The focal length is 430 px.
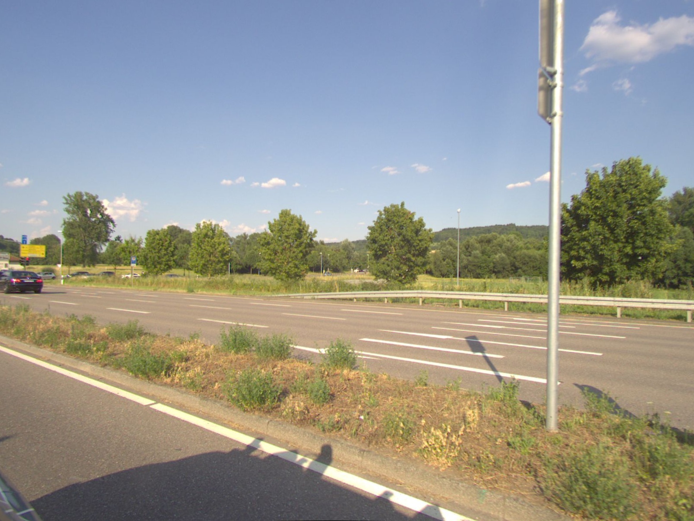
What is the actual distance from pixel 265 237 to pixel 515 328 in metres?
37.9

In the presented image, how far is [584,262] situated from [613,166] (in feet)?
22.3

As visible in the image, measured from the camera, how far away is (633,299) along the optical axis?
1912 centimetres

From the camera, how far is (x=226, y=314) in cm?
1572

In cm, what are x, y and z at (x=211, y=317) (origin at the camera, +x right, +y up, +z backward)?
(-452, -184, -1430)

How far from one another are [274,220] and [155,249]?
90.0 ft

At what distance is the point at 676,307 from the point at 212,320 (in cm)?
1537

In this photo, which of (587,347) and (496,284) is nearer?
(587,347)

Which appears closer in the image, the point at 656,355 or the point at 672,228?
the point at 656,355

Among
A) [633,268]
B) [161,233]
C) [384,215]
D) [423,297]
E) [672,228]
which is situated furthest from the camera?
[161,233]

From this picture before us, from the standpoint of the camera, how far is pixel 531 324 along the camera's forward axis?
14.2 m

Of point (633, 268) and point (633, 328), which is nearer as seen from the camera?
point (633, 328)

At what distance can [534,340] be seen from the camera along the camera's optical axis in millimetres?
10056

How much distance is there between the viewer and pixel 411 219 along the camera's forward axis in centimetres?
3787

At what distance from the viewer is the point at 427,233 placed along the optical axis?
123 ft

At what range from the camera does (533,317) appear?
674 inches

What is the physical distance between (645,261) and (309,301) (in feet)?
68.3

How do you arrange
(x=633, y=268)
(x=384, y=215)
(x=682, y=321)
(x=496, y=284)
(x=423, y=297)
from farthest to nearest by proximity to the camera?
(x=384, y=215) → (x=633, y=268) → (x=496, y=284) → (x=423, y=297) → (x=682, y=321)

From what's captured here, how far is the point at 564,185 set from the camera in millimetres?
3179

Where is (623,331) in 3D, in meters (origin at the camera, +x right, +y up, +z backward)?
(8.13, -2.01, -13.03)

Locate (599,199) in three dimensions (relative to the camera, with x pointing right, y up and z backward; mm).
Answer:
(15534, 3652, -27174)

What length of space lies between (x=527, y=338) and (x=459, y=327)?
269 centimetres

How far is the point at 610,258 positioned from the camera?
26.3 metres
